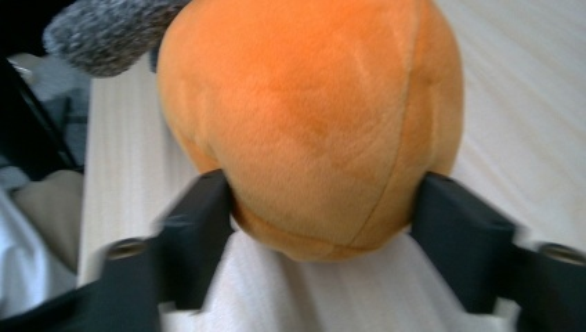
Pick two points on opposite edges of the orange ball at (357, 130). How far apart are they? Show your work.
Real size ≈ 9.0 cm
Opposite edges: (172, 130), (460, 130)
Apparent size = 460 − 172 = 288 px
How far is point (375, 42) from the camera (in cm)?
7.2
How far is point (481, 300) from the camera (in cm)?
6.8
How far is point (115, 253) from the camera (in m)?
0.06
